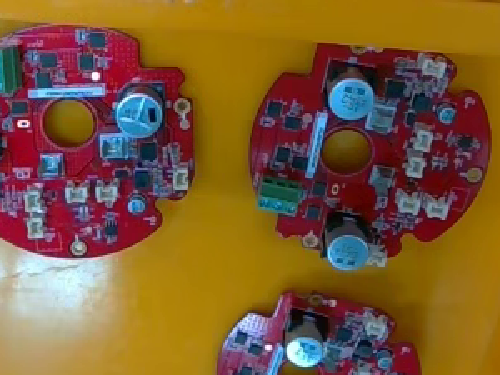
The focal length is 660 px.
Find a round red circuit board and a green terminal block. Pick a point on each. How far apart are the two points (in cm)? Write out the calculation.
Round red circuit board: at (109, 192), depth: about 24.9 cm
Green terminal block: at (4, 70), depth: about 23.0 cm
Difference in the image plane: about 5.7 cm
Depth difference = 24.9 - 23.0 = 1.9 cm
Straight-line distance = sqrt(difference in the image plane^2 + depth difference^2) = sqrt(5.7^2 + 1.9^2) = 6.0 cm
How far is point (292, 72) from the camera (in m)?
0.248
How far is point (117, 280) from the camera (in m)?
0.281
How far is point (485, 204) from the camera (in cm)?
27.4
